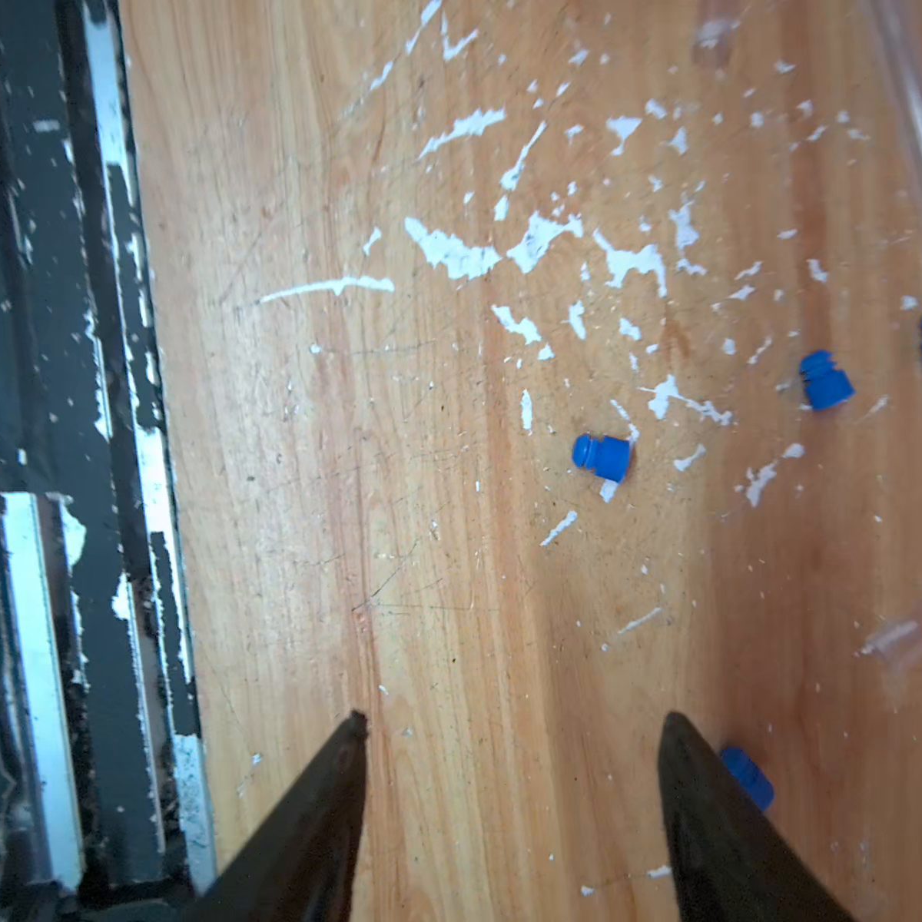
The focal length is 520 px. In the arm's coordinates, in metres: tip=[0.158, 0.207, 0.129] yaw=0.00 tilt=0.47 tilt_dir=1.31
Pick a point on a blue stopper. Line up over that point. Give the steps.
Blue stopper: at (825, 382)
Spot straight below the gripper: (482, 577)
Gap right in the picture ~ 0.141 m
Gap up in the picture ~ 0.076 m
Picture right, in the arm's axes = (cos(yaw), sin(yaw)) = (cos(0.00), sin(0.00)) = (1.000, 0.000)
Picture up, in the arm's axes = (-sin(yaw), cos(yaw)) = (0.000, 1.000)
Move = gap right * picture right + gap up * picture up = 0.141 * (1.000, 0.000) + 0.076 * (0.000, 1.000) = (0.141, 0.076) m
Target = tip + move = (0.158, 0.207) + (0.141, 0.076) = (0.299, 0.283) m
Length of the move = sqrt(0.141**2 + 0.076**2) = 0.160 m
Lined up to begin with (within 0.02 m)? 0.160 >= 0.02, so no
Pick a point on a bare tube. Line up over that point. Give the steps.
Bare tube: at (917, 635)
Spot straight below the gripper: (482, 577)
Gap right in the picture ~ 0.198 m
Gap up in the picture ~ -0.029 m
Picture right, in the arm's axes = (cos(yaw), sin(yaw)) = (cos(0.00), sin(0.00)) = (1.000, 0.000)
Picture up, in the arm's axes = (-sin(yaw), cos(yaw)) = (0.000, 1.000)
Move = gap right * picture right + gap up * picture up = 0.198 * (1.000, 0.000) + (-0.029) * (0.000, 1.000) = (0.198, -0.029) m
Target = tip + move = (0.158, 0.207) + (0.198, -0.029) = (0.356, 0.178) m
Length of the move = sqrt(0.198**2 + (-0.029)**2) = 0.200 m
Lined up to begin with (within 0.02 m)? 0.200 >= 0.02, so no
